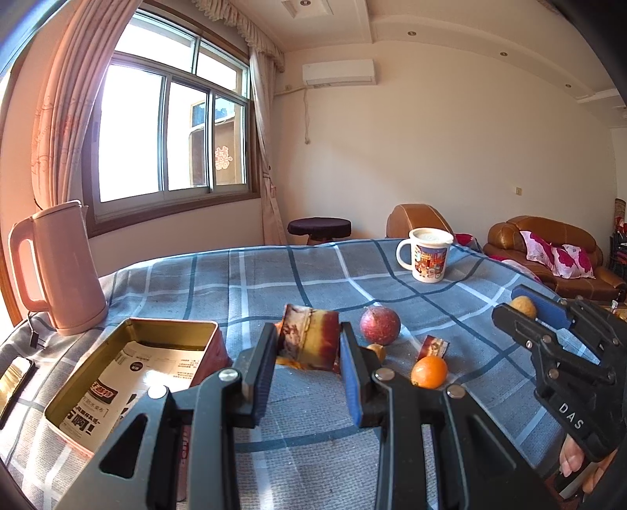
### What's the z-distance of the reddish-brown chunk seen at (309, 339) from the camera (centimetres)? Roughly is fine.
11

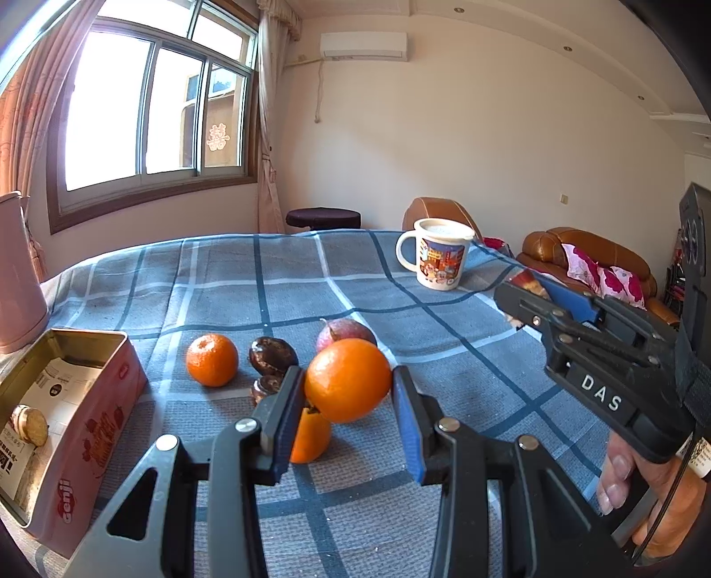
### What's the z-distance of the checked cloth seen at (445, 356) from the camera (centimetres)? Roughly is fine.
26

